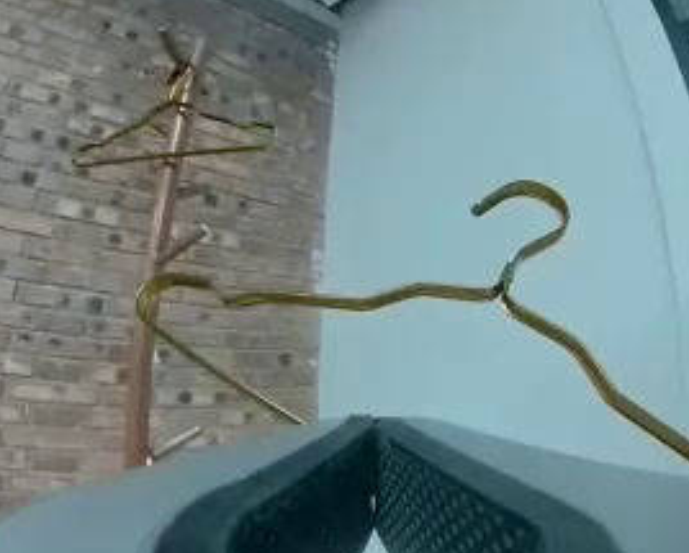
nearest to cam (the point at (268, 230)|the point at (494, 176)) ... The point at (494, 176).
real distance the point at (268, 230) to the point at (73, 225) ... 23 inches.
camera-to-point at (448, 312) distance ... 34 inches.
